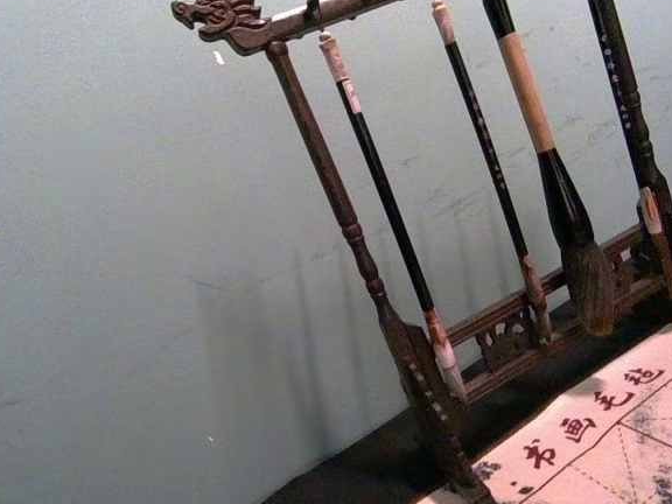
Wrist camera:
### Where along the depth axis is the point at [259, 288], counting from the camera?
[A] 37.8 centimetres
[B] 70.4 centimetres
A

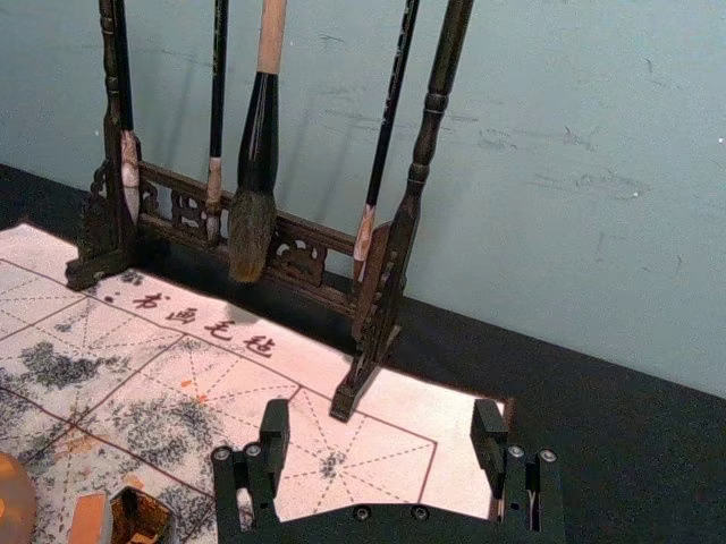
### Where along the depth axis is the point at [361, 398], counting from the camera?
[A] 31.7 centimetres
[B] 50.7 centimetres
A

